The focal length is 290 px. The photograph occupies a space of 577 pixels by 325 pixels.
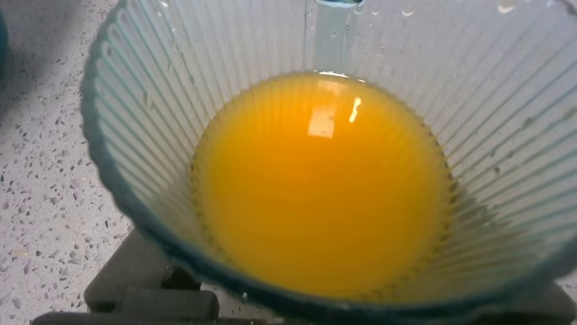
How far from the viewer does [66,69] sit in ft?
0.643

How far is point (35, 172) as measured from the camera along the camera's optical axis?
0.514ft

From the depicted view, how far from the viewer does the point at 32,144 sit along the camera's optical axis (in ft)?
0.544

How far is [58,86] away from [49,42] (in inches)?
1.92

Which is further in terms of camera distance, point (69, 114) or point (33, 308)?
point (69, 114)

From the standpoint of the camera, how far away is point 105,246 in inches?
5.40

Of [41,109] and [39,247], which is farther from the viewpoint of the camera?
[41,109]

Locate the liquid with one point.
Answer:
[321,189]

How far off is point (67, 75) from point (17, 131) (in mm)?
48

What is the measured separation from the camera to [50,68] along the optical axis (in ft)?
0.646

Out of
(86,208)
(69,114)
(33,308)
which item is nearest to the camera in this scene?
(33,308)

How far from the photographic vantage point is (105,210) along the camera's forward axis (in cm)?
14.6

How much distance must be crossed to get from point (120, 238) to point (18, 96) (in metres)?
0.129

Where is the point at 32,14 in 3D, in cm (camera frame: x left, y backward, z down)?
(19.7, -22.6, -11.7)

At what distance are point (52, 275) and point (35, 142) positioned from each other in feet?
0.270

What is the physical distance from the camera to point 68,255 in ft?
0.443

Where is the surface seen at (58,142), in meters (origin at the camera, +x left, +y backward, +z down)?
(0.131, -0.167, -0.014)

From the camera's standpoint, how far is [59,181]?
0.154 metres

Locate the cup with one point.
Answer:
(135, 154)
